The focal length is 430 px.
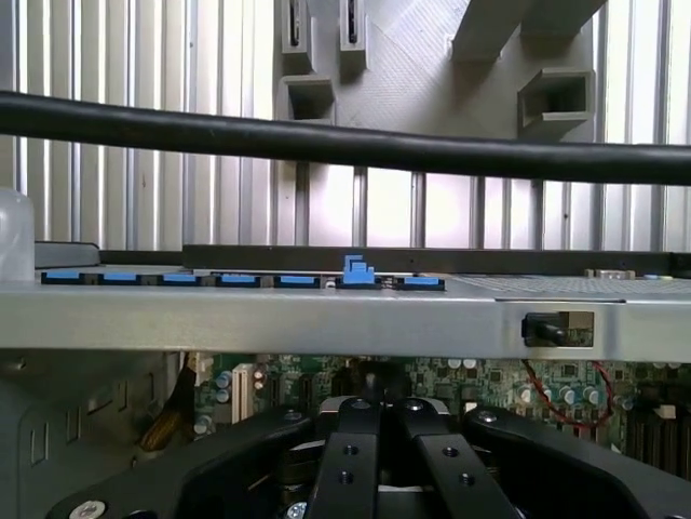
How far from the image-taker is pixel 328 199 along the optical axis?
287 mm

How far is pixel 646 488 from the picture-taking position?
76 mm

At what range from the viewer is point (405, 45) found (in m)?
0.277

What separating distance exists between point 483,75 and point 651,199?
0.461ft

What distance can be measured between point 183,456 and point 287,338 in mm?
40

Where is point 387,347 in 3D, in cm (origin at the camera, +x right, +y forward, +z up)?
(1.2, 11.7, -2.3)

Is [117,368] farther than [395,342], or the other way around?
[117,368]

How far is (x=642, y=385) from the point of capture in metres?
0.261

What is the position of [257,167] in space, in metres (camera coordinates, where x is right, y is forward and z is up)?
(-0.059, 0.288, 0.066)

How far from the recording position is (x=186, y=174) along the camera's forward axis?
11.42 inches

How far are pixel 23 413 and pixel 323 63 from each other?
0.812ft

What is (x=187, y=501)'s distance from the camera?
7.7 centimetres

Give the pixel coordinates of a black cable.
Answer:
[346,142]

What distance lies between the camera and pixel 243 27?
285 millimetres

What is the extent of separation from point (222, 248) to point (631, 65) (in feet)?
0.976

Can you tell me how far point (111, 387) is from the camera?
20.0 centimetres

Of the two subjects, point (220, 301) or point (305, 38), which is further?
point (305, 38)

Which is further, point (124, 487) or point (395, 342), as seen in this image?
point (395, 342)
